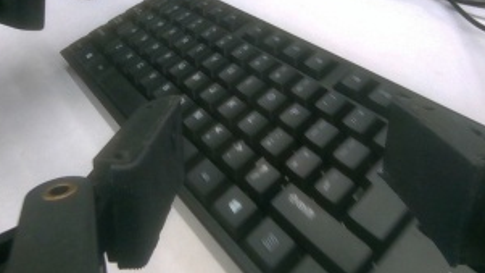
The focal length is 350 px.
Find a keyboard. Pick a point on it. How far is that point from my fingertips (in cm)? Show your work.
Where the fingertips would meet: pixel (280, 115), depth ≈ 11.2 cm
Keyboard: pixel (284, 107), depth ≈ 20.1 cm
Forward = object depth - fingertip depth = 20.1 - 11.2 = 8.9 cm
Right of the fingertips ≈ 0.9 cm
Down from the fingertips ≈ 0.0 cm
Distance = √(forward² + right² + down²) = √(8.9² + 0.9² + 0.0²) = 8.9 cm
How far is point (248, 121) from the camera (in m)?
0.197
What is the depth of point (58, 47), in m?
0.333
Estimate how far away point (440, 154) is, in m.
0.075
